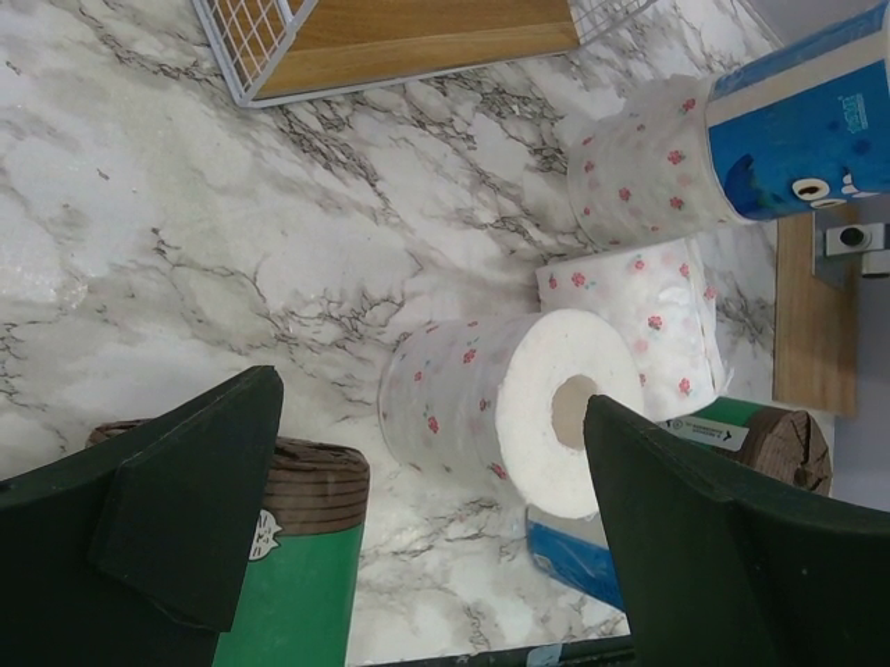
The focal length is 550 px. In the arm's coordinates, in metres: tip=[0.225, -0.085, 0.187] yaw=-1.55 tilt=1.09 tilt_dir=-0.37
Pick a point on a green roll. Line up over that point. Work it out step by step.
Green roll: pixel (292, 584)
Spot straight below the gripper: (242, 396)
Error right in the picture: about -0.008 m (as if seen from straight overhead; perspective puts the point's pixel right of the landing spot)
Error up in the picture: about -0.068 m
Picture right, in the arm's axes = (cos(yaw), sin(yaw)) = (cos(-1.55), sin(-1.55)) = (0.021, -1.000)
Picture up, in the arm's axes = (-sin(yaw), cos(yaw)) = (1.000, 0.021)
Move = error right * picture right + error up * picture up = -0.008 * (0.021, -1.000) + (-0.068) * (1.000, 0.021) = (-0.068, 0.007) m
Target = tip + move = (0.225, -0.085) + (-0.068, 0.007) = (0.157, -0.078) m
Length of the move = sqrt((-0.068)^2 + 0.007^2) = 0.068 m
Lined up before the move (within 0.02 m)? 0.068 >= 0.02, so no
